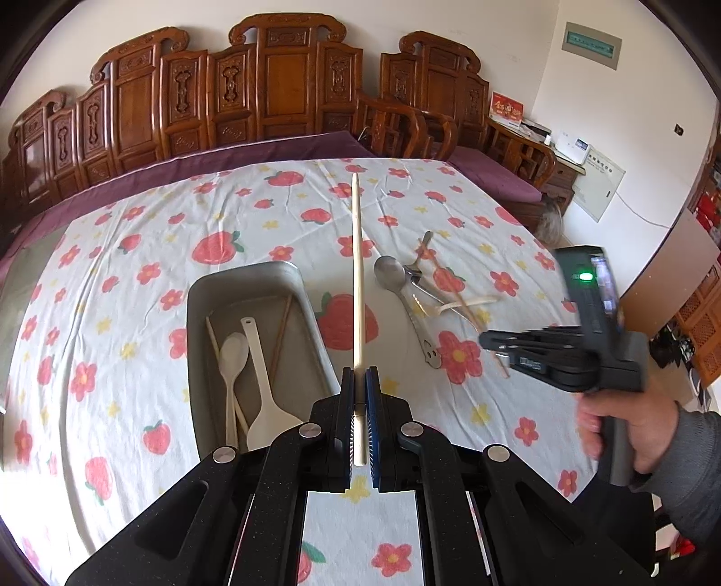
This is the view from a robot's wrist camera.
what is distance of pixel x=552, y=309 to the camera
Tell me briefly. Pixel x=552, y=309 sits about 0.381m away.
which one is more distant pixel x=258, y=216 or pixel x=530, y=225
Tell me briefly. Pixel x=530, y=225 is the more distant one.
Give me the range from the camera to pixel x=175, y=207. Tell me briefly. It's 0.428m away.
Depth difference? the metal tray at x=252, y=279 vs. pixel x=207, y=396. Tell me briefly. My estimate is 0.069m.
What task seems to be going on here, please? Sorting utensils into a tray, it seems.
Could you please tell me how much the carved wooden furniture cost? Can't tell from the photo.
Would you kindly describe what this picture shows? A gripper holds a thin, light-colored stick above a table with a strawberry-and-flower-patterned cloth, a gray tray and various utensils, while a person's hand holds another gripper device at the right and carved wooden furniture stands behind.
